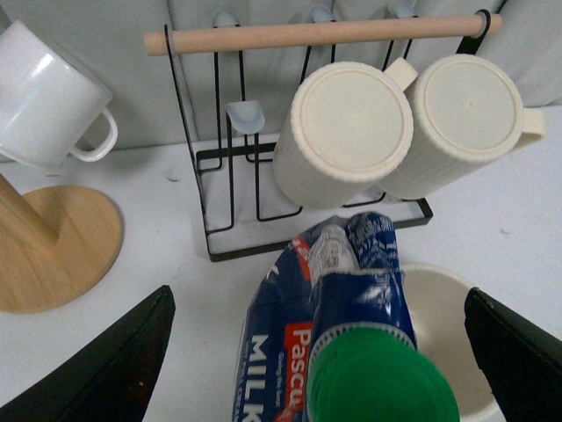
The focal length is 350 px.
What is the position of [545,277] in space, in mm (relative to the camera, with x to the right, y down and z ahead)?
(256, 59, 336)

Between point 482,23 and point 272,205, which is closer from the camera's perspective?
point 482,23

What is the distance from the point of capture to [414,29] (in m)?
0.237

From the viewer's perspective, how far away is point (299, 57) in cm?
29.7

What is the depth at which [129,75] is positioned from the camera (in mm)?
287

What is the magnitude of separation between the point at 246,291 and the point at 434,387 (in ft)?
0.804

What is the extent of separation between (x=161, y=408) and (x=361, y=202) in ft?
0.825

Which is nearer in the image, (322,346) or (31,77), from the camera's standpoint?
(322,346)

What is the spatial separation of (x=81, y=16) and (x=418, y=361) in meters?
0.287

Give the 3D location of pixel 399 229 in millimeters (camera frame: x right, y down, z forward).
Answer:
(119, 14, 353)

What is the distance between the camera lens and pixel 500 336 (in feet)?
0.272

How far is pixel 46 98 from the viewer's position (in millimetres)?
210

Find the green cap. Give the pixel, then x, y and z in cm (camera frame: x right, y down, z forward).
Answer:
(382,387), at (2.2, 3.6, 7.4)

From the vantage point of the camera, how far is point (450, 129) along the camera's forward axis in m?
0.211

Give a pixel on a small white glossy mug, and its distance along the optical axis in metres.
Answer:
(48,98), 0.211 metres

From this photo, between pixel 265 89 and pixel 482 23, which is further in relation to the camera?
pixel 265 89

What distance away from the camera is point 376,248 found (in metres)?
0.101

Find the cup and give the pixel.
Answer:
[443, 308]

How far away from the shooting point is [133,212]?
1.130 feet

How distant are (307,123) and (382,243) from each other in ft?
0.371
